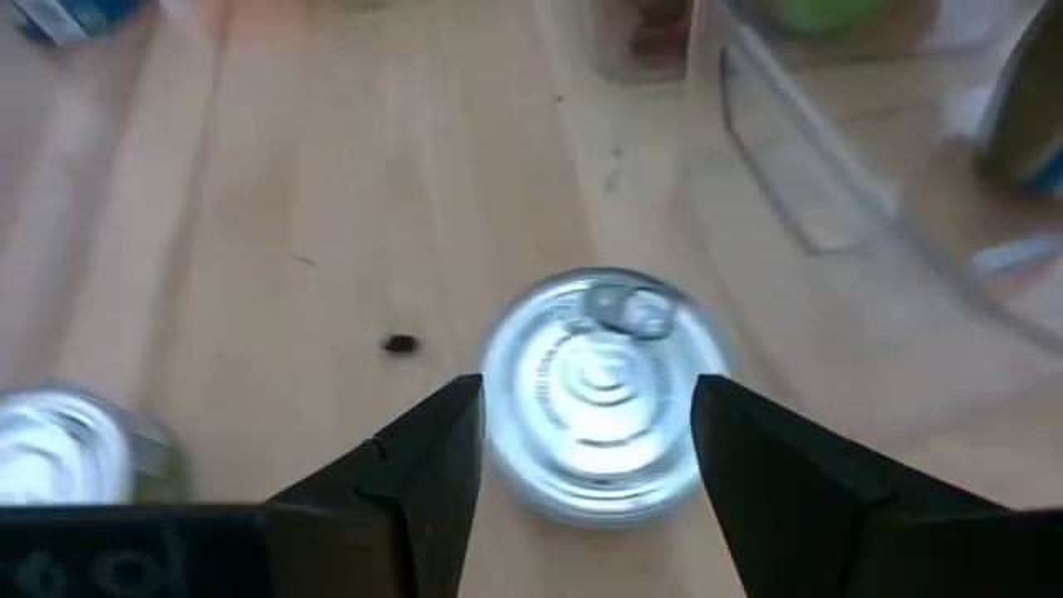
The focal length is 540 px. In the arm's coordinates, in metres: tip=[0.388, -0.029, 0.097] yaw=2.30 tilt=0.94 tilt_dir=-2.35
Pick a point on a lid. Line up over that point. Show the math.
Lid: at (607, 391)
Where the gripper would land: (586, 468)
Error right in the image ≈ 0.007 m
Error up in the image ≈ 0.023 m
Image right, in the arm's axes = (cos(yaw), sin(yaw)) = (cos(2.30), sin(2.30)) = (-0.666, 0.746)
Image up, in the arm's axes = (-sin(yaw), cos(yaw)) = (-0.746, -0.666)
Move = error right · image right + error up · image up = 0.007 · (-0.666, 0.746) + 0.023 · (-0.746, -0.666) = (-0.022, -0.010) m
Target = tip + move = (0.388, -0.029) + (-0.022, -0.010) = (0.366, -0.039) m
Length of the move = √((-0.022)² + (-0.010)²) = 0.024 m
Already lined up (within 0.02 m)? 0.024 ≥ 0.02, so no
